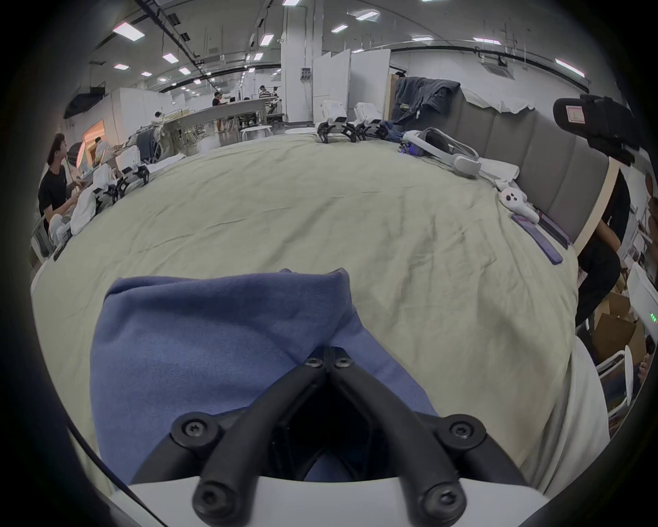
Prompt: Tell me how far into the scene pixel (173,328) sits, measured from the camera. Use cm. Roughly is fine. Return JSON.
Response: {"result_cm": 10}

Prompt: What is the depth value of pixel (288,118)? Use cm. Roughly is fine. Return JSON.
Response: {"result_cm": 447}

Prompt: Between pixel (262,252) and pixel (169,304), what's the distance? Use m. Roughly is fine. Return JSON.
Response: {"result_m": 0.12}

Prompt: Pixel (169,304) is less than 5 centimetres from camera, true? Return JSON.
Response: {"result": false}

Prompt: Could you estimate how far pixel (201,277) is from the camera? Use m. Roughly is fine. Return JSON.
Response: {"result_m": 0.17}

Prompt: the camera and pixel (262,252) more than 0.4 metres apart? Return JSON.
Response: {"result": false}

